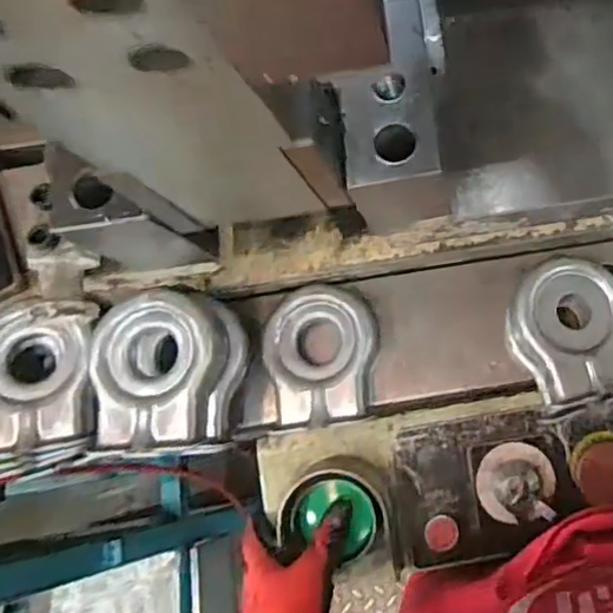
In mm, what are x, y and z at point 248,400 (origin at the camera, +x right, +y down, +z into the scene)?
(-40, 75, 629)

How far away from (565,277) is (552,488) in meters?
0.179

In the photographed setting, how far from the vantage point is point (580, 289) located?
1.752ft

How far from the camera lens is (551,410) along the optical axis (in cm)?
52.4

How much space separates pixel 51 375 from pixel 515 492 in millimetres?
388

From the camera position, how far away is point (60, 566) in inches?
33.57

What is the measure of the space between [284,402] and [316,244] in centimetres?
13.6

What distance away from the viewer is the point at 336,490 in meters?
0.652

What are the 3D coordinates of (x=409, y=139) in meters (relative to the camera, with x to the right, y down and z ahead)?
(0.065, -0.103, 0.398)

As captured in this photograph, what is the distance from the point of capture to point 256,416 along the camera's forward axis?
0.615 meters

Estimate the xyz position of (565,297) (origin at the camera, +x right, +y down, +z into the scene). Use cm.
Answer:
(22.1, -0.7, 53.8)

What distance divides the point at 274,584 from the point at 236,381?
0.509 ft

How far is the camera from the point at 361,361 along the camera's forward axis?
1.963 ft

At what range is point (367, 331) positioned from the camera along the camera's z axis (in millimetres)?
597

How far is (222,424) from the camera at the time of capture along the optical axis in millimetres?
595

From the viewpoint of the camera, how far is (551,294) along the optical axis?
0.534 m
